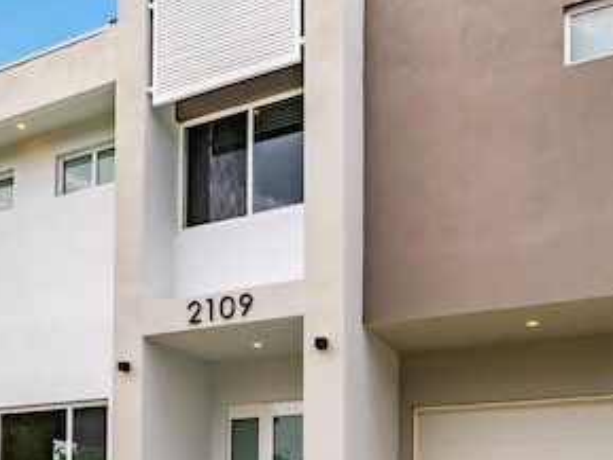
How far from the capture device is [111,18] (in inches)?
462

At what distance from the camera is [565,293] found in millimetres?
8203

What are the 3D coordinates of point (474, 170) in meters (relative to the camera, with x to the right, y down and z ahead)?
(1.71, -0.60, 8.94)

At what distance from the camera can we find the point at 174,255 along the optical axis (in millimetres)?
10687

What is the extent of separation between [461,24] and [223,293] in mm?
3859

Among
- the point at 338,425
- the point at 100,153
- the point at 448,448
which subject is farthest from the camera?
the point at 100,153

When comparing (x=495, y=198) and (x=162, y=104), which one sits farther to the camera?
(x=162, y=104)

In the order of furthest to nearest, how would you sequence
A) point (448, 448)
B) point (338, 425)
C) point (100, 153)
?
point (100, 153), point (448, 448), point (338, 425)

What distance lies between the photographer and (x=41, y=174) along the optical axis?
1276cm

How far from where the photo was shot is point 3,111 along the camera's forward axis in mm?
12360

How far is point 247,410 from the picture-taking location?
35.8ft

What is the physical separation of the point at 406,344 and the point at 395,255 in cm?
135

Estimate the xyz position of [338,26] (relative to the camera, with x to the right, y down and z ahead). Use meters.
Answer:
(0.33, -2.15, 9.36)

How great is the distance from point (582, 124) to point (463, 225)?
149 centimetres

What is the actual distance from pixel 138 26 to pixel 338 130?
3353mm

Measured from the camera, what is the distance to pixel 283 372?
35.2 feet

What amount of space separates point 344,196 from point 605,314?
2.89 meters

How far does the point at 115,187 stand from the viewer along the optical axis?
35.6 ft

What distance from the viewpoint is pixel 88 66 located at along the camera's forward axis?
11574 millimetres

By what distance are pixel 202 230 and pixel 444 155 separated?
10.3ft

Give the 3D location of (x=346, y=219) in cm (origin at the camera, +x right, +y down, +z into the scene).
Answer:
(42, -10, 899)

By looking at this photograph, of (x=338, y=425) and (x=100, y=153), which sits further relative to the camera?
(x=100, y=153)

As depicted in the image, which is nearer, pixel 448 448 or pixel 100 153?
pixel 448 448
